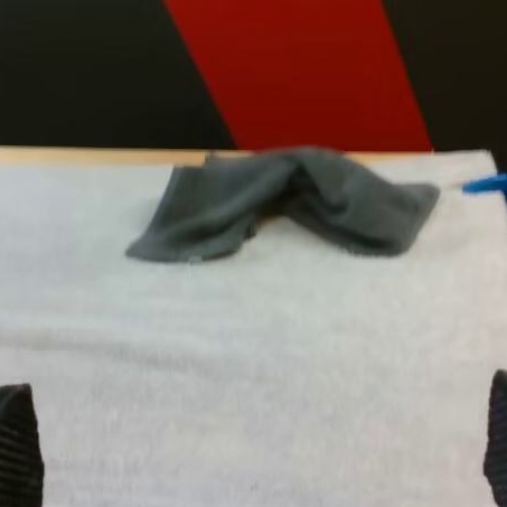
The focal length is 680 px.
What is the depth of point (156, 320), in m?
0.553
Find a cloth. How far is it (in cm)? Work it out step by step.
Pixel: (213, 206)
Edge pixels: (158, 207), (436, 198)
Size in pixels = sqrt((436 - 158)^2 + (207 - 198)^2) = 278 px
Actual size: about 26.3 cm
Distance from the camera = focal length * actual size / size in pixels = 680 * 26.3 / 278 = 64.3 cm
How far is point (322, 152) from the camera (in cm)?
62.9
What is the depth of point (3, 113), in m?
1.090
